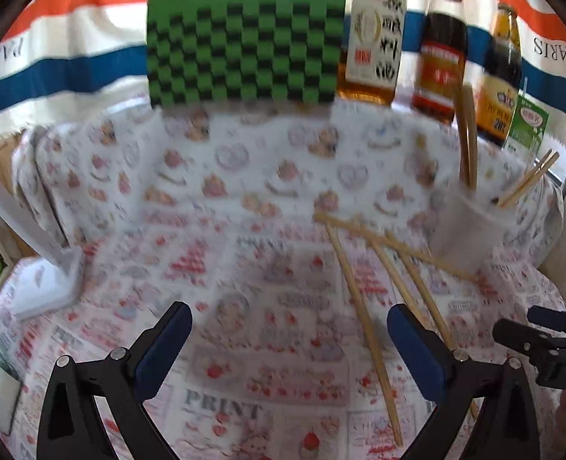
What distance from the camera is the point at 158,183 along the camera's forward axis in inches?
9.90

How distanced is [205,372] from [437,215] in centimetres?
32.0

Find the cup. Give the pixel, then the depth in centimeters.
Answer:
(463,230), 19.2 centimeters

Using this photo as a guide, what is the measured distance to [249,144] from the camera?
22.3 cm

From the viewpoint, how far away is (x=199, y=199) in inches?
10.53

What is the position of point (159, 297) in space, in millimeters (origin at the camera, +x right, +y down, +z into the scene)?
(-112, 60, 181)

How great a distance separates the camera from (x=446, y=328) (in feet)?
0.536

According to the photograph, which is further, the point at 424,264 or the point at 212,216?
the point at 212,216

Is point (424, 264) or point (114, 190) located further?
point (114, 190)

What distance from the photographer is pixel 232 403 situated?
0.119 metres

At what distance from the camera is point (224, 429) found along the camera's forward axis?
10.3cm

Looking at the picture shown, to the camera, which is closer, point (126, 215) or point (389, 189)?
point (389, 189)

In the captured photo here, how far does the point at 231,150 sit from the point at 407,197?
21.1cm

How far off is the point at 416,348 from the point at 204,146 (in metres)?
0.245

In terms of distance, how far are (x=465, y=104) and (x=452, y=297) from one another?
190 mm

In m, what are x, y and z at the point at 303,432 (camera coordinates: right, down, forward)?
(0.012, 0.129, 0.105)

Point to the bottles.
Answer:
(440,60)

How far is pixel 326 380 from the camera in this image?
0.136 m

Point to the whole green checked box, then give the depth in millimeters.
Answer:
(244, 45), 143 millimeters

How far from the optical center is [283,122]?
0.682 ft
